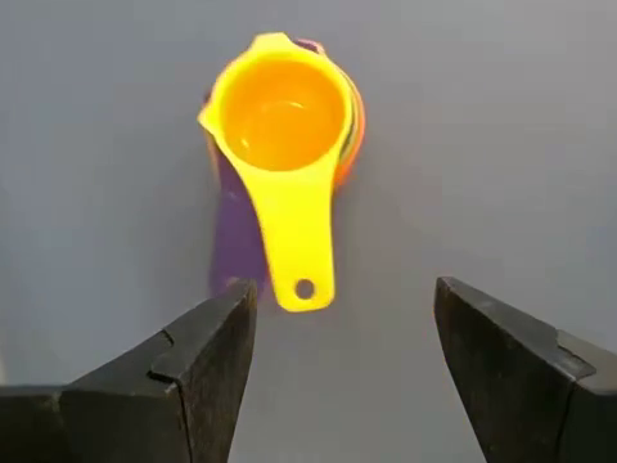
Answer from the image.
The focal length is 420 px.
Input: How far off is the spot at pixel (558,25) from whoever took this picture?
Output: 28.4 cm.
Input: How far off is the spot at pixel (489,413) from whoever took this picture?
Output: 8.0 cm.
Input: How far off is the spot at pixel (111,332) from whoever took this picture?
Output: 25.8 cm.
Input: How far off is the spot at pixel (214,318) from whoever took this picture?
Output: 8.2 cm.
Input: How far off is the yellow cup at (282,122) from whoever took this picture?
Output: 23.5 cm.
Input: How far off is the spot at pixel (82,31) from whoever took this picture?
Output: 30.8 cm.
